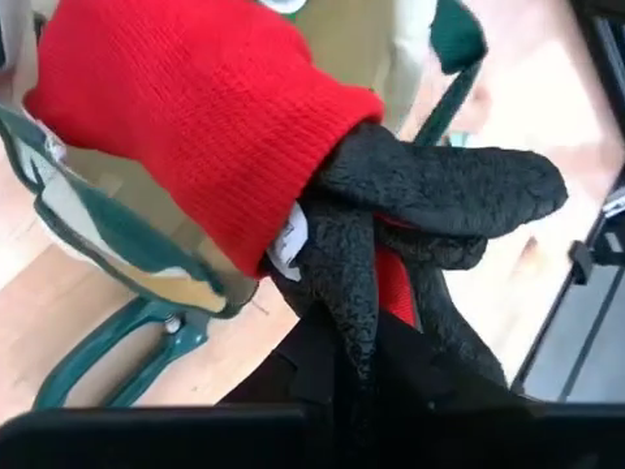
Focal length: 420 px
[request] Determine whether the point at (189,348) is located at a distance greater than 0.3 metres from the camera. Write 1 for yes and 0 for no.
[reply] 0
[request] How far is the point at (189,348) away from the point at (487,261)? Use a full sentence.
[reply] The estimated distance from the point at (487,261) to the point at (189,348) is 0.317 metres.
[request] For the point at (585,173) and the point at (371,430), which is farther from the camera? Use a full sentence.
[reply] Of the point at (585,173) and the point at (371,430), the camera is farther from the point at (585,173).
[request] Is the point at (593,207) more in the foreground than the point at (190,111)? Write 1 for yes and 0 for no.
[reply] 0
